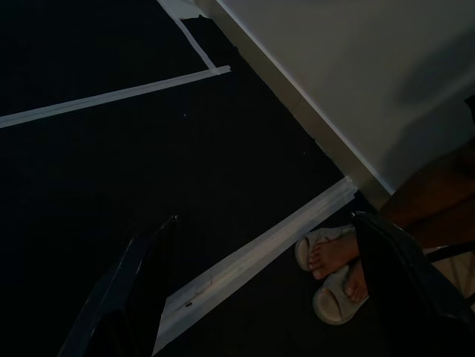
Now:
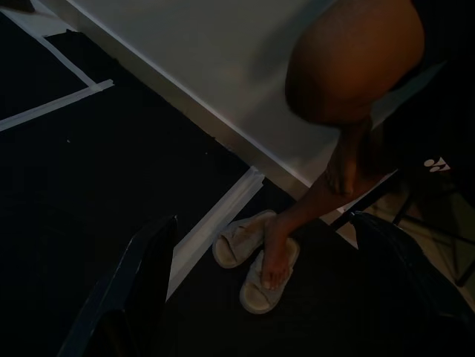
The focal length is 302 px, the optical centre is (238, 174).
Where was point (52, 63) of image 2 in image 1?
[182, 43]
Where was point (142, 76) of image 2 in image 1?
[257, 68]
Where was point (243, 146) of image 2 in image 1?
[343, 154]
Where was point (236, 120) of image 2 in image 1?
[342, 126]
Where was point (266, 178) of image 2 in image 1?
[359, 191]
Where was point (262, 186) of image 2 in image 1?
[353, 198]
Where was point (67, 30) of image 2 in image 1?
[200, 16]
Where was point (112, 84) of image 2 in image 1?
[229, 70]
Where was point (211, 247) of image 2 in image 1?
[293, 244]
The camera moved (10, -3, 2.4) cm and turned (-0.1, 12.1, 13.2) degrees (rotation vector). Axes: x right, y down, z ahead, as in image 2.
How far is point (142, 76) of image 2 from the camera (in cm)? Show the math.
Match in image 1: (257, 68)
Lens distortion: small
With the camera's turn undone = (257, 68) rotated by (0.1, -12.1, -13.2) degrees = (168, 71)
Parallax in x = 168 - 142 = 26 px
Pixels from centre = 168 - 238 = -70 px
Depth = (focal length * move right - pixels from centre * move ahead) / parallax = (302 * 10 - (-70) * 2.4) / 26 = (3020 - (-168)) / 26 = 3188 / 26 = 122.6 cm
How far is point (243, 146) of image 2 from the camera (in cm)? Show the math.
Match in image 1: (343, 154)
Lens distortion: small
With the camera's turn undone = (343, 154) rotated by (0.1, -12.1, -13.2) degrees = (269, 139)
Parallax in x = 269 - 243 = 26 px
Pixels from centre = 269 - 238 = 31 px
Depth = (focal length * move right - pixels from centre * move ahead) / parallax = (302 * 10 - 31 * 2.4) / 26 = (3020 - 74.4) / 26 = 2945.6 / 26 = 113.3 cm
